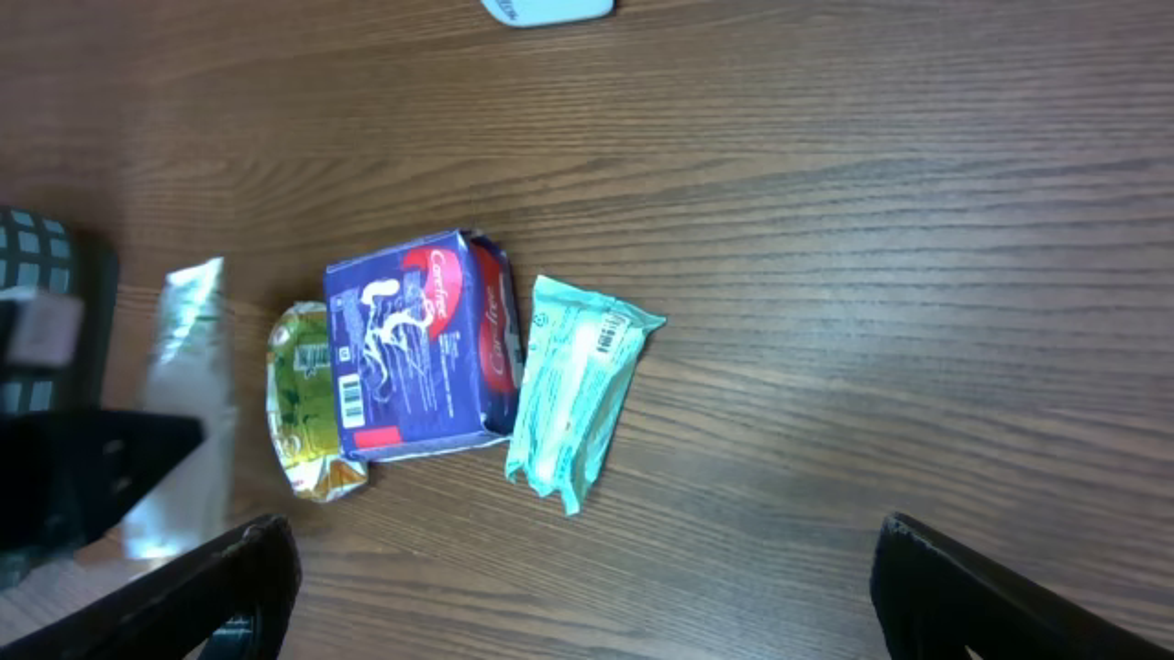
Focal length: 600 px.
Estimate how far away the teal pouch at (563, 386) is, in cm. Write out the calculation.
Actual size ≈ 11.5 cm
Endpoints: (527, 472), (603, 296)
Apparent size = √((603 − 527)² + (472 − 296)²) = 192 px
Distance from the camera = focal length × actual size / apparent size = 600 × 11.5 / 192 = 35.9 cm
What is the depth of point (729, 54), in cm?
35.1
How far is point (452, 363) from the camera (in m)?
0.35
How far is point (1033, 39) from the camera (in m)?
0.29
